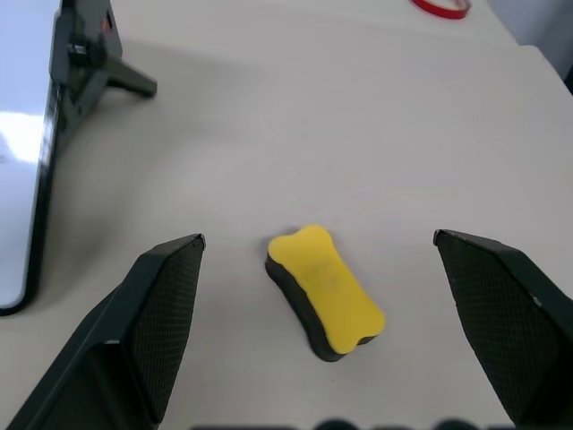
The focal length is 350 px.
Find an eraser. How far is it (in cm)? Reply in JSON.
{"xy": [326, 293], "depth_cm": 18.3}
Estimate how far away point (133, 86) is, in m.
0.23
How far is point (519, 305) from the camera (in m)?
0.07
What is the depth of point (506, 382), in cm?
7.1
